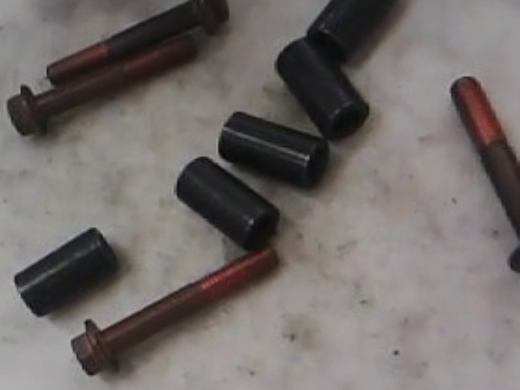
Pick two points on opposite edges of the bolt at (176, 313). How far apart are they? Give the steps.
True size ≈ 7.1 cm
Endpoints: (77, 356), (271, 274)
Apparent size = sqrt((271 - 77)^2 + (356 - 274)^2) = 211 px
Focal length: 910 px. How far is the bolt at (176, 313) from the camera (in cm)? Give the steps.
Distance from the camera = focal length * true size / apparent size = 910 * 7.1 / 211 = 30.6 cm
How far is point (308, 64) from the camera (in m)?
0.309
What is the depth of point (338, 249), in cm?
30.4
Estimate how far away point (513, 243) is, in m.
0.287
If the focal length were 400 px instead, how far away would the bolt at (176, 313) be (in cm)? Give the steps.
Distance from the camera = focal length * true size / apparent size = 400 * 7.1 / 211 = 13.5 cm
